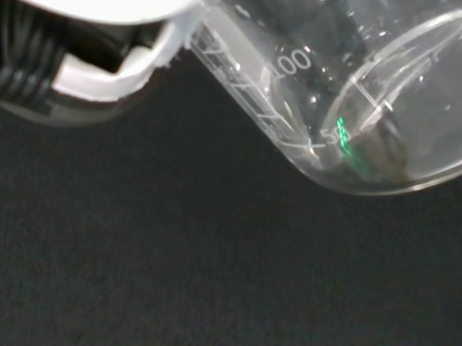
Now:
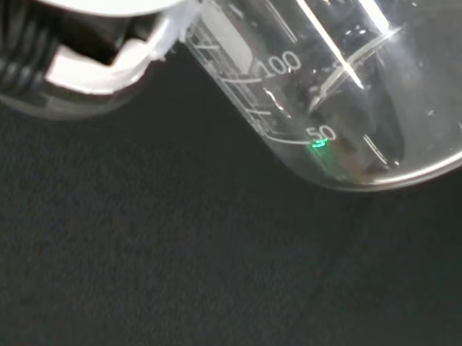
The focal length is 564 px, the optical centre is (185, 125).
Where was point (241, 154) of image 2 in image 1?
[318, 230]
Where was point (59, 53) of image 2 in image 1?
[65, 61]
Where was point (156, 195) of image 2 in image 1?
[222, 277]
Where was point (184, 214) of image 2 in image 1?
[255, 301]
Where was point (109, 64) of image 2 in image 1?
[114, 71]
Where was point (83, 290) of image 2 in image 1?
out of view
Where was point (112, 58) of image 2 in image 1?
[117, 66]
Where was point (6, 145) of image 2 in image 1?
[60, 216]
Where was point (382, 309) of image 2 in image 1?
out of view
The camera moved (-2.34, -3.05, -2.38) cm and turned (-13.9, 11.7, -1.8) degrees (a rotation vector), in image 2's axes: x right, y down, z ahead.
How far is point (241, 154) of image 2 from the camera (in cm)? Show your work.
Same point in image 1: (318, 230)
Lens distortion: small
Corrected for the turn = (318, 230) rotated by (13.9, -11.7, 1.8) degrees = (198, 93)
Shift in y = 93 - 154 = -61 px
Pixels from centre = 93 - 125 = -32 px
Depth = (focal length · move down - pixels from centre · move ahead) / shift = (564 · (-3.05) - (-32) · (-2.38)) / (-61) = (-1720.2 - 76.16) / (-61) = -1796.36 / (-61) = 29.4 cm
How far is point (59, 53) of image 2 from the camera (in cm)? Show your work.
Same point in image 1: (65, 61)
Lens distortion: small
Corrected for the turn = (65, 61) rotated by (13.9, -11.7, 1.8) degrees = (-71, -101)
Shift in y = -101 - 53 = -154 px
Pixels from centre = -101 - 125 = -226 px
Depth = (focal length · move down - pixels from centre · move ahead) / shift = (564 · (-3.05) - (-226) · (-2.38)) / (-154) = (-1720.2 - 537.88) / (-154) = -2258.08 / (-154) = 14.7 cm
